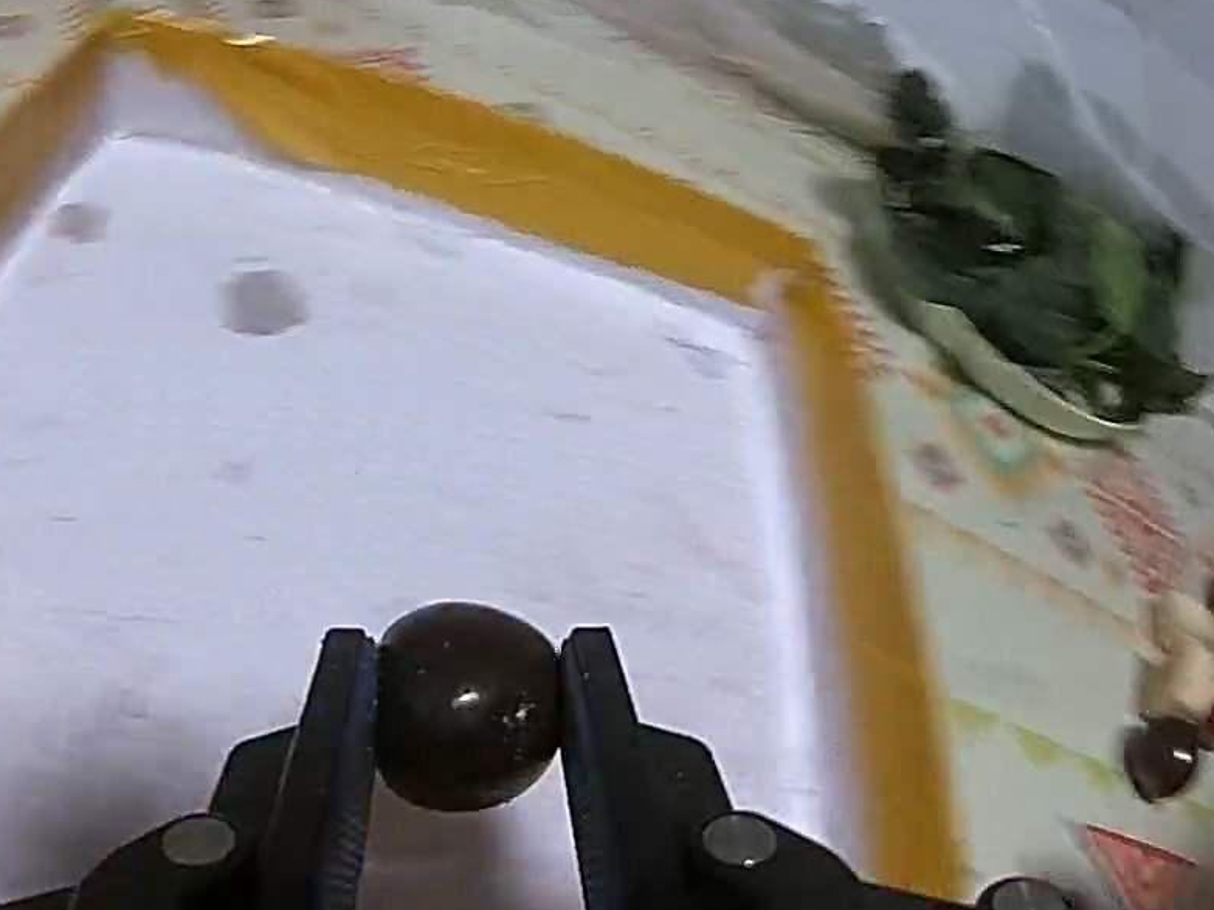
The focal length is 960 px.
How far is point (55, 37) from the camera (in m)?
0.30
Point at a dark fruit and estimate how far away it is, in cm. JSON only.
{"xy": [465, 676], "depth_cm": 11.4}
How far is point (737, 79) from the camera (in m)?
0.45
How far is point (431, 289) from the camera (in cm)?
26.5
